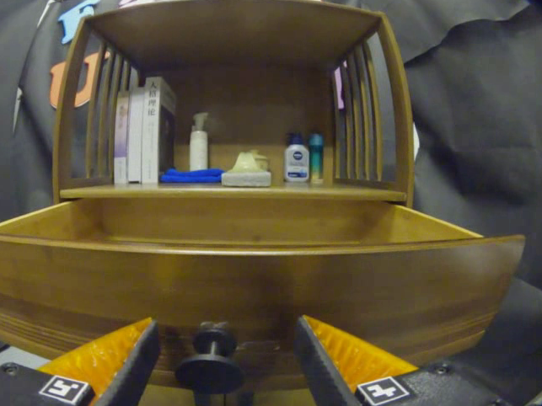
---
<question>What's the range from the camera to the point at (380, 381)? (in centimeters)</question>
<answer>7.1 centimetres</answer>
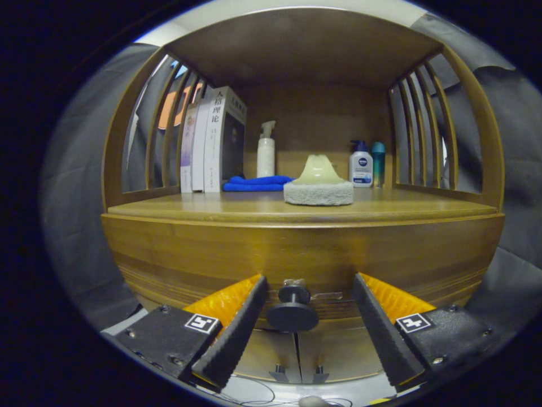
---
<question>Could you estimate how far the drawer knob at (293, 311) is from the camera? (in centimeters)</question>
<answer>10.5 centimetres</answer>
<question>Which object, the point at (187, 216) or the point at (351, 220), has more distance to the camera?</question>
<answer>the point at (187, 216)</answer>
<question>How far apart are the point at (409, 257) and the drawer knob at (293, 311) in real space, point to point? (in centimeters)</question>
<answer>11.5 centimetres</answer>
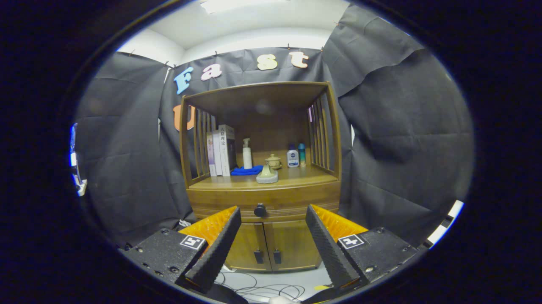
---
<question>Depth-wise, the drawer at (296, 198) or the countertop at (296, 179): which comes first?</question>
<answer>the drawer</answer>
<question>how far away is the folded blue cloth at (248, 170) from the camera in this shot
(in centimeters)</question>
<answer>62.8 centimetres</answer>
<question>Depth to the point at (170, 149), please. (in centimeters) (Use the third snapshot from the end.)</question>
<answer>63.3 centimetres</answer>
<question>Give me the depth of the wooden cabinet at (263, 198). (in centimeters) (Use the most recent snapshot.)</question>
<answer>41.6 centimetres</answer>
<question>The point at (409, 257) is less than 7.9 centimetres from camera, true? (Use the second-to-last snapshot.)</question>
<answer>no</answer>
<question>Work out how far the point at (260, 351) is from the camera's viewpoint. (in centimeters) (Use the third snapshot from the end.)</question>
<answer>14.6 centimetres</answer>
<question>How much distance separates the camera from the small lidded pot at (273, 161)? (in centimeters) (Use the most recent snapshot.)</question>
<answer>70.2 centimetres</answer>
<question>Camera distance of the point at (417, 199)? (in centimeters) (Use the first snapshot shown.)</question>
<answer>97.2 centimetres</answer>
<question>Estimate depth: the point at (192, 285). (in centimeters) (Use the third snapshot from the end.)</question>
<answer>13.5 centimetres</answer>
